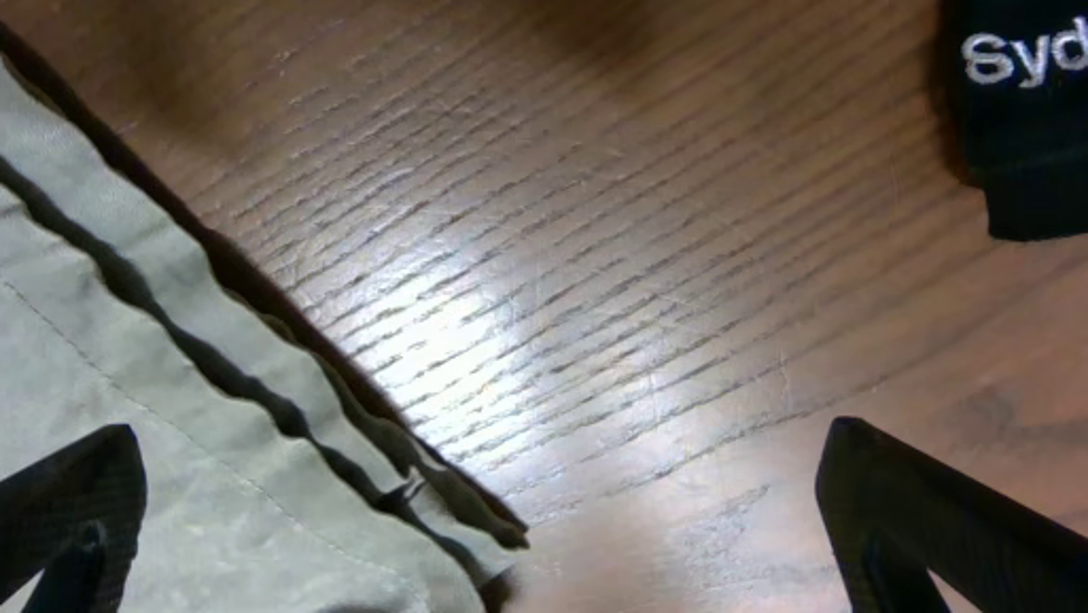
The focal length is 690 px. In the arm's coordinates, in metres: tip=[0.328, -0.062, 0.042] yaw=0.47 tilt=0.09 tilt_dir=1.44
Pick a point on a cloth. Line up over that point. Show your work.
Cloth: pixel (1055, 18)
Going straight down, the gripper lands at: (462, 303)
Gap right in the picture ≈ 0.106 m
Gap up in the picture ≈ 0.058 m
Picture right, in the arm's axes = (cos(yaw), sin(yaw)) = (cos(0.47), sin(0.47)) = (0.892, 0.453)
Picture up, in the arm's axes = (-sin(yaw), cos(yaw)) = (-0.453, 0.892)
Move = gap right · picture right + gap up · picture up = 0.106 · (0.892, 0.453) + 0.058 · (-0.453, 0.892) = (0.068, 0.100) m
Goal = tip + move = (0.328, -0.062) + (0.068, 0.100) = (0.396, 0.038) m
Length of the move = √(0.068² + 0.100²) = 0.121 m
Already lined up (within 0.02 m)? 0.121 ≥ 0.02, so no
